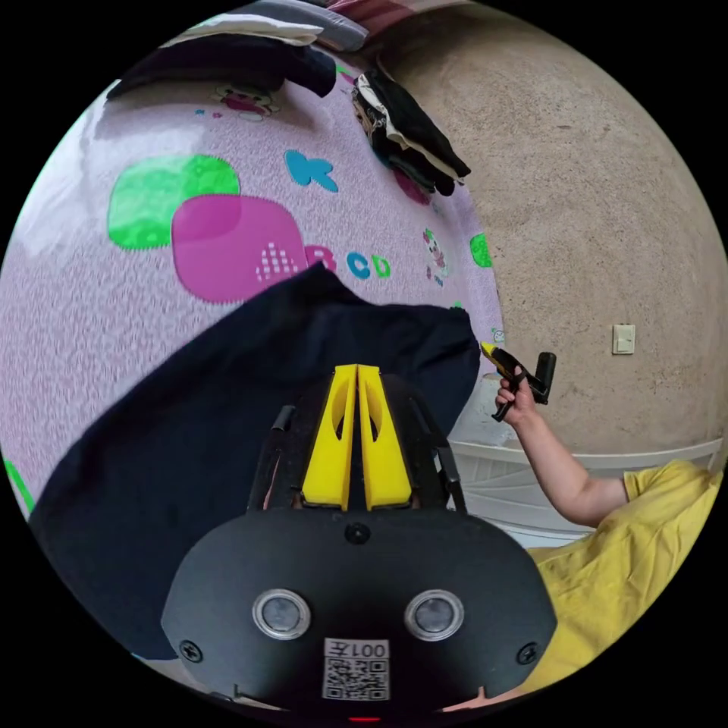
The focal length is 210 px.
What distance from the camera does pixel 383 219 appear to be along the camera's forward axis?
391mm

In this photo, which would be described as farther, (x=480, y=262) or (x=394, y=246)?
(x=480, y=262)

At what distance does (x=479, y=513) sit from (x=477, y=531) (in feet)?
7.557

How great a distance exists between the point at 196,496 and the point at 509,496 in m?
2.240

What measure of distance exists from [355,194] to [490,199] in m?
0.731

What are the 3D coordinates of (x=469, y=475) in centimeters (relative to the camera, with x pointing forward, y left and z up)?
(180.0, -98.5, -102.6)

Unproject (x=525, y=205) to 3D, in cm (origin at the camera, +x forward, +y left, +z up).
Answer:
(56.0, -63.5, 65.9)

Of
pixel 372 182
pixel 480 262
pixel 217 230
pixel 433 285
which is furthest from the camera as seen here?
pixel 480 262

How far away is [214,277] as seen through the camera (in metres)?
0.172

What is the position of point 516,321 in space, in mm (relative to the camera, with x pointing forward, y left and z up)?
(773, -629, 201)

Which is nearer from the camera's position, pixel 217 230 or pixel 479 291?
pixel 217 230

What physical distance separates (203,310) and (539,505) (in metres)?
2.379

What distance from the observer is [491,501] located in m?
1.589

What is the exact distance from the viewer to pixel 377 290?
360 millimetres

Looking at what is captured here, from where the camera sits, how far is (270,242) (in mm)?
215

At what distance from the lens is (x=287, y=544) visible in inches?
1.65

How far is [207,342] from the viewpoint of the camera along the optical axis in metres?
0.168

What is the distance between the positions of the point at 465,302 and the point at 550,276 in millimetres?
390

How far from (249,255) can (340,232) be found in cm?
16.3

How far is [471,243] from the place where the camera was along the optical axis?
77.4 cm

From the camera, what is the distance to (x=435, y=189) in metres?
0.654

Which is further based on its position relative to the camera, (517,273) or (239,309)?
(517,273)

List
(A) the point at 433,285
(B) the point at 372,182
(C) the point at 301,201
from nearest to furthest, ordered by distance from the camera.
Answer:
(C) the point at 301,201, (B) the point at 372,182, (A) the point at 433,285
